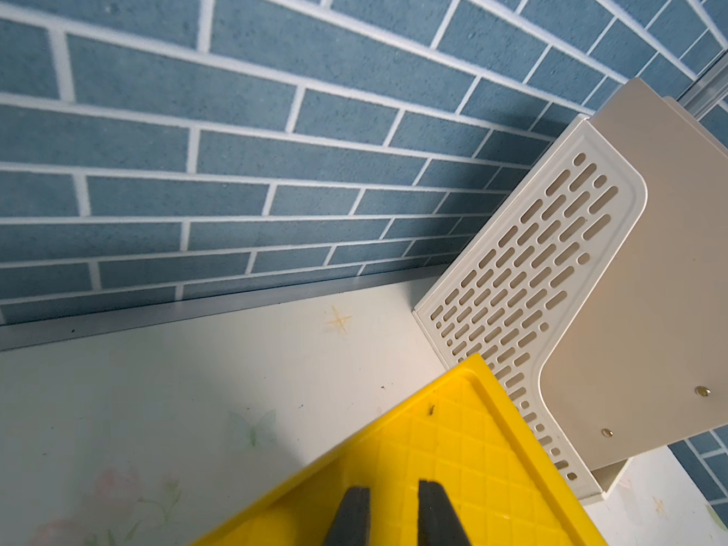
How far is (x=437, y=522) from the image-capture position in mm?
73

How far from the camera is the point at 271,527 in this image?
0.303ft

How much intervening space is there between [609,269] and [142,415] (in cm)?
39.1

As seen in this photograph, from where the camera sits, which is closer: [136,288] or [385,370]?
[136,288]

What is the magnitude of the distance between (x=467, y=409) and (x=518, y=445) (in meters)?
0.022

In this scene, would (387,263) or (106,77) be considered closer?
(106,77)

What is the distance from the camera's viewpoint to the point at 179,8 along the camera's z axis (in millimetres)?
197

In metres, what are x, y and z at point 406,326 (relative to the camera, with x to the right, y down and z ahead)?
(0.054, 0.063, 0.451)

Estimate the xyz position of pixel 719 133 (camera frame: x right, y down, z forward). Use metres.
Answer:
(0.518, -0.191, 0.495)

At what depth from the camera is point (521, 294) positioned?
356 millimetres

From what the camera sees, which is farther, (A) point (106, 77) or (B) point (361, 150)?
(B) point (361, 150)

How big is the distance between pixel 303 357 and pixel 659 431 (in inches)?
12.92

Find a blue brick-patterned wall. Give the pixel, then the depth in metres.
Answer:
(165, 129), 0.243 metres

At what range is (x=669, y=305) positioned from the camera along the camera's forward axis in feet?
0.878

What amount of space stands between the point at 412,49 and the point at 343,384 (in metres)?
0.283

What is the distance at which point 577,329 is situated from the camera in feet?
1.056

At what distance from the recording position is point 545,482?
12.3 centimetres

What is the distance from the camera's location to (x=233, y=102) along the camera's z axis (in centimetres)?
24.6
